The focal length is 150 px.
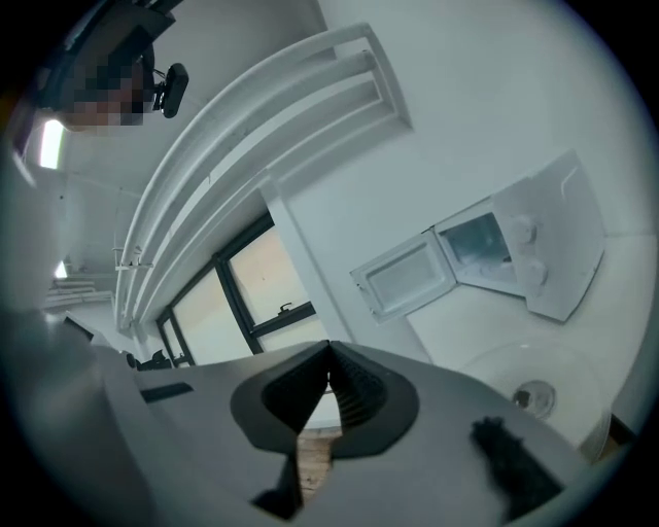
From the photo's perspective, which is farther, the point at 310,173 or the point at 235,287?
the point at 235,287

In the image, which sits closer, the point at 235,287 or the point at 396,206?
the point at 396,206

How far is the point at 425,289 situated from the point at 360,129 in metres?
1.005

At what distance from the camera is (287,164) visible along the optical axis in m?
0.937

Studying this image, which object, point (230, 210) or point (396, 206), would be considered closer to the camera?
point (396, 206)

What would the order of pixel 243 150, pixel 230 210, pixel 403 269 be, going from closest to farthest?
pixel 403 269, pixel 243 150, pixel 230 210

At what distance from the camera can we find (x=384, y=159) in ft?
2.531

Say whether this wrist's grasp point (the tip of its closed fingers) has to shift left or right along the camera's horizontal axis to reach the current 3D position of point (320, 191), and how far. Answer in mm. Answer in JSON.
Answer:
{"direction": "left", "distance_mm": 59}

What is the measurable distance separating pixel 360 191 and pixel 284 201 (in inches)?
18.60

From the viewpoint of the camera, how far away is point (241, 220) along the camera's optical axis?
117.9cm

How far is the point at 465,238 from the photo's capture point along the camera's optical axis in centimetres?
48.6

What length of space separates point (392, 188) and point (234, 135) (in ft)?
3.196

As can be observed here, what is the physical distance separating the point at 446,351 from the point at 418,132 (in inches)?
42.59

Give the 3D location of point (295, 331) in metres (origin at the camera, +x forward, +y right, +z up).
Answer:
(1.204, -0.304, -0.568)

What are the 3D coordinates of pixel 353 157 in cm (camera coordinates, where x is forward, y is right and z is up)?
(82.0, 13.0, 62.8)

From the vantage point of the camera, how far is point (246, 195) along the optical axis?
3.206 ft

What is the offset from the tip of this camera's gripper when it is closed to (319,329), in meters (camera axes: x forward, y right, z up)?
(1.033, -0.086, -0.461)

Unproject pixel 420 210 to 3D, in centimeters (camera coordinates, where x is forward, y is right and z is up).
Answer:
(73.1, 46.6, 27.8)

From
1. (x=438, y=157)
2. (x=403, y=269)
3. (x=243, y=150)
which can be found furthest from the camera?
(x=243, y=150)

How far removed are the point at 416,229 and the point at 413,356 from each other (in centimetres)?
70.9

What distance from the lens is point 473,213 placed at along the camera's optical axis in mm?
280

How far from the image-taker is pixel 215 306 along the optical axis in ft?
4.870

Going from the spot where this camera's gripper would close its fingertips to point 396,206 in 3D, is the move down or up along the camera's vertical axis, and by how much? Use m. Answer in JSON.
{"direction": "up", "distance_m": 0.355}

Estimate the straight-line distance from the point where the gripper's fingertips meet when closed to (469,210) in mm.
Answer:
418

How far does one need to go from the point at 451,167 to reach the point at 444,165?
57 millimetres

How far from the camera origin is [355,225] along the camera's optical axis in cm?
82.7

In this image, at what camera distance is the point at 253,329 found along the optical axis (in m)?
1.309
